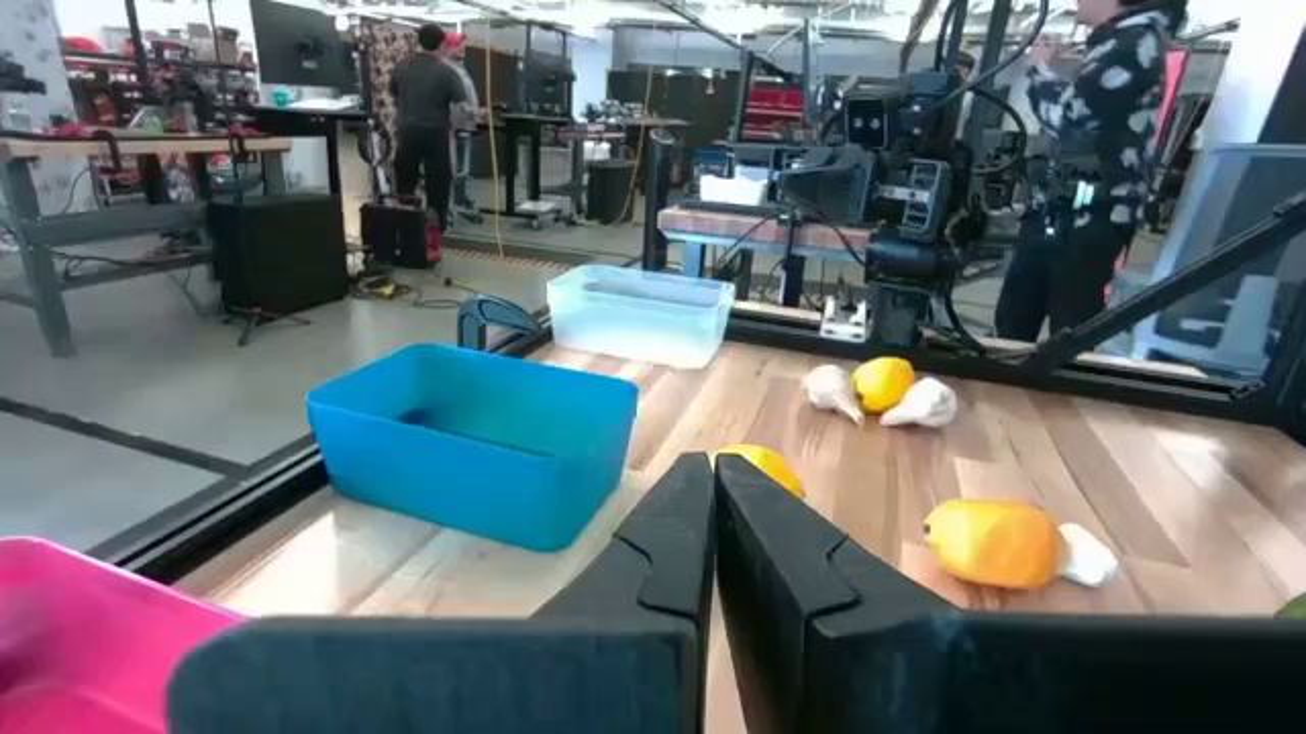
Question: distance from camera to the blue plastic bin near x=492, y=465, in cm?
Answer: 36.7 cm

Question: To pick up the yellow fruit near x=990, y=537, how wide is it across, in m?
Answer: 0.046 m

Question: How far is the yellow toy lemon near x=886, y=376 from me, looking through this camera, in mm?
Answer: 587 mm

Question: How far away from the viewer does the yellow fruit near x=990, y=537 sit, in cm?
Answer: 35.9 cm

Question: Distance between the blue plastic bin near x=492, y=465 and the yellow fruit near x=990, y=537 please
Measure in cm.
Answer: 27.6 cm

